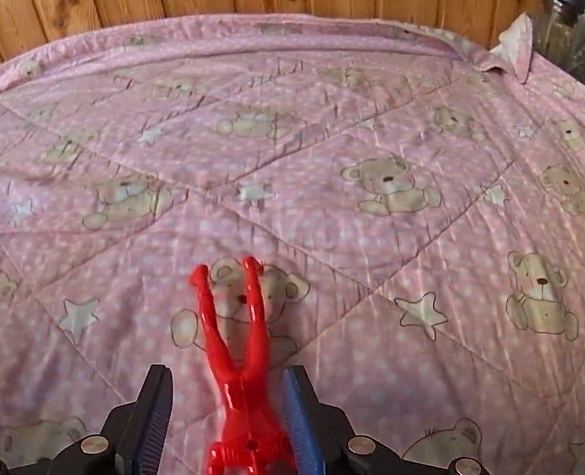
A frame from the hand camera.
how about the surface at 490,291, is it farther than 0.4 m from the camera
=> No
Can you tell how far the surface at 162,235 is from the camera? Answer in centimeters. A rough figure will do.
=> Its depth is about 21 cm.
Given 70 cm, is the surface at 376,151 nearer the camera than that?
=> Yes
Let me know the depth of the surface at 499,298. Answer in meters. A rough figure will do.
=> 0.18 m from the camera.
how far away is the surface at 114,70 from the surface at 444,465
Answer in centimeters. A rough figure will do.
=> Looks like 52 cm.
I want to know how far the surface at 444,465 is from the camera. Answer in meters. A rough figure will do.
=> Roughly 0.12 m from the viewpoint.
